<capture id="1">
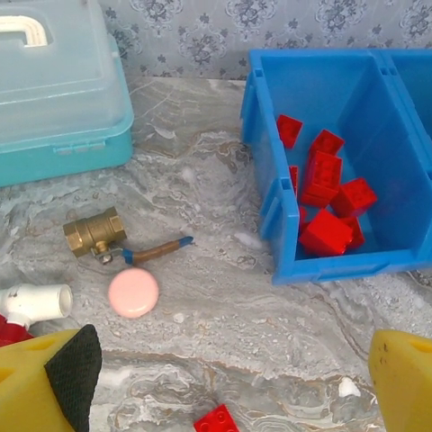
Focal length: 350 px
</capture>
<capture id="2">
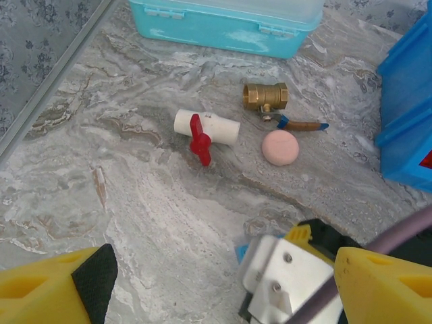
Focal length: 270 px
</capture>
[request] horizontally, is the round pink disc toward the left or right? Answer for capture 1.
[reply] left
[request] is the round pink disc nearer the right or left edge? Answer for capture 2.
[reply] right
